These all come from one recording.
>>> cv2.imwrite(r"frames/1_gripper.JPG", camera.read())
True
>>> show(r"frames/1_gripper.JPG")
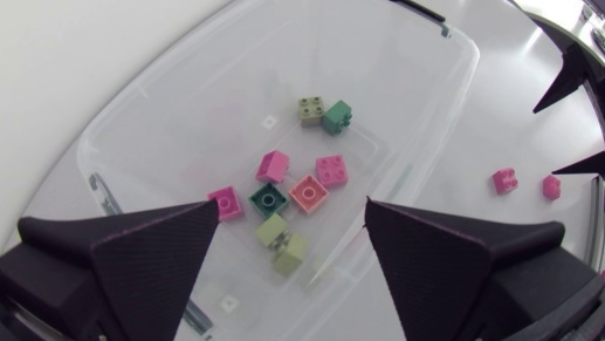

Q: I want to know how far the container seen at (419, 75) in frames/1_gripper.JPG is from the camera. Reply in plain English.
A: From the lens, the container seen at (419, 75) in frames/1_gripper.JPG is about 238 mm away.
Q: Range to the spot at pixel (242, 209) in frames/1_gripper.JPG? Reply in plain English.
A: The estimated depth of the spot at pixel (242, 209) in frames/1_gripper.JPG from the camera is 302 mm.
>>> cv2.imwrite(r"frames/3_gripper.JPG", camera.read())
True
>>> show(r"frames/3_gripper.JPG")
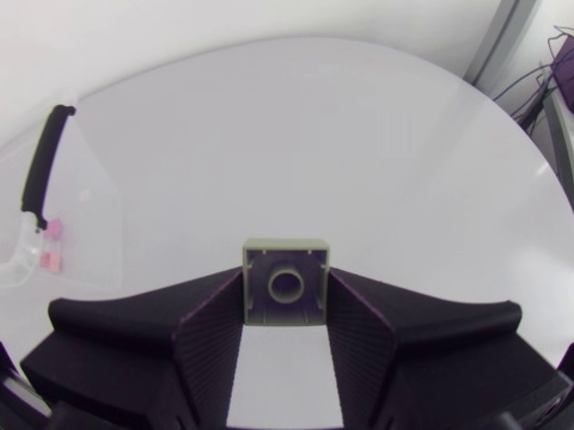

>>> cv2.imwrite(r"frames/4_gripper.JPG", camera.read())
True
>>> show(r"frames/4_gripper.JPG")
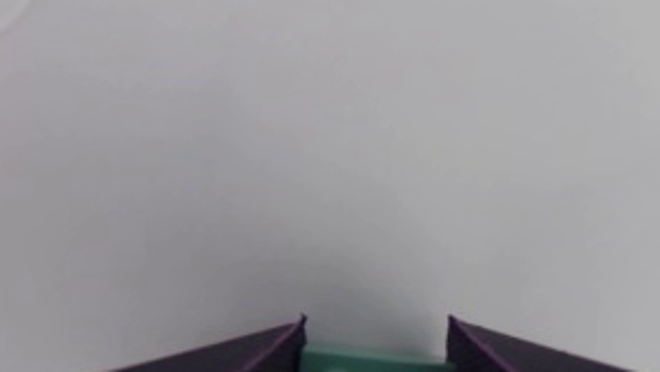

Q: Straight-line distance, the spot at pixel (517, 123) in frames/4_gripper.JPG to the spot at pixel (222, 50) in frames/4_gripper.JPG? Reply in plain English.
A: The straight-line distance between the spot at pixel (517, 123) in frames/4_gripper.JPG and the spot at pixel (222, 50) in frames/4_gripper.JPG is 77 mm.
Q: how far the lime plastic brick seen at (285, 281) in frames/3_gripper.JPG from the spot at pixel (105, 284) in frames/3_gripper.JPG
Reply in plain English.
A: From the lime plastic brick seen at (285, 281) in frames/3_gripper.JPG to the spot at pixel (105, 284) in frames/3_gripper.JPG it is 291 mm.
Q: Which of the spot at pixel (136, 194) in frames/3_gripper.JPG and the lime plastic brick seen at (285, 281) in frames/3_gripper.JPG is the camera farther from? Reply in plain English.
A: Given the spot at pixel (136, 194) in frames/3_gripper.JPG and the lime plastic brick seen at (285, 281) in frames/3_gripper.JPG, the farther one from the lens is the spot at pixel (136, 194) in frames/3_gripper.JPG.
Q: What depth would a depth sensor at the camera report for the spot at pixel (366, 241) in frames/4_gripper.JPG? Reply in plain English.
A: The depth of the spot at pixel (366, 241) in frames/4_gripper.JPG is 120 mm.
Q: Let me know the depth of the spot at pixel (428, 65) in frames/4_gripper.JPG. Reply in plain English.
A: In camera coordinates, the spot at pixel (428, 65) in frames/4_gripper.JPG has a depth of 130 mm.
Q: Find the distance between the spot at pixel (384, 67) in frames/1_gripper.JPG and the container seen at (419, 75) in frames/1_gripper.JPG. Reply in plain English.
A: The distance of the spot at pixel (384, 67) in frames/1_gripper.JPG from the container seen at (419, 75) in frames/1_gripper.JPG is about 40 mm.
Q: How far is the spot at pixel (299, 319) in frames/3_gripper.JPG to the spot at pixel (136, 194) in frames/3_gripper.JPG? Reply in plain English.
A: A string stretched from the spot at pixel (299, 319) in frames/3_gripper.JPG to the spot at pixel (136, 194) in frames/3_gripper.JPG would measure 317 mm.
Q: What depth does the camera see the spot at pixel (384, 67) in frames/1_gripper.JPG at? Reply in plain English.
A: The camera depth at the spot at pixel (384, 67) in frames/1_gripper.JPG is 257 mm.
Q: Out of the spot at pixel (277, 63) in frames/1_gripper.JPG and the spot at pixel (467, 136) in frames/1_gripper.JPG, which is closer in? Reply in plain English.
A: Looking at the spot at pixel (277, 63) in frames/1_gripper.JPG and the spot at pixel (467, 136) in frames/1_gripper.JPG, what sits nearer the lens is the spot at pixel (277, 63) in frames/1_gripper.JPG.
